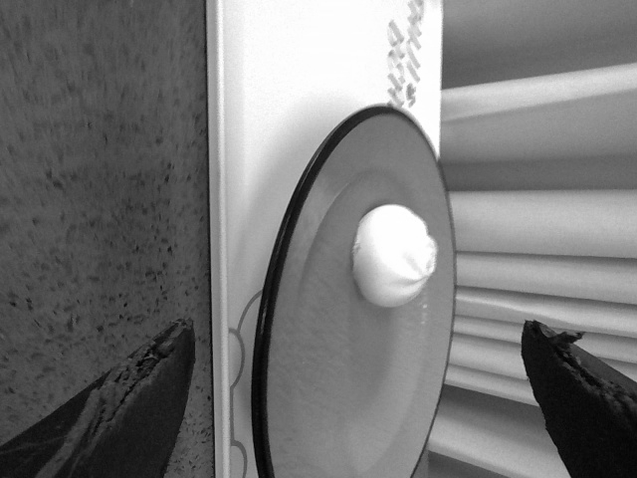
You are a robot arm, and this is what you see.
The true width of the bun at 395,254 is 1.9 inches.
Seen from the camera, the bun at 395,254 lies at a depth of 8.3 inches.
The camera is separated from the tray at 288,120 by 8.4 inches.
